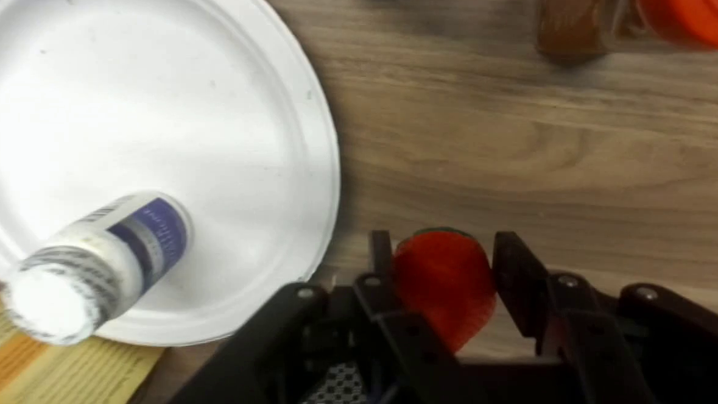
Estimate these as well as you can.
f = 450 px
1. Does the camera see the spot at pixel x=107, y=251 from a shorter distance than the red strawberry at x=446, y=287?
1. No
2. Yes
1.
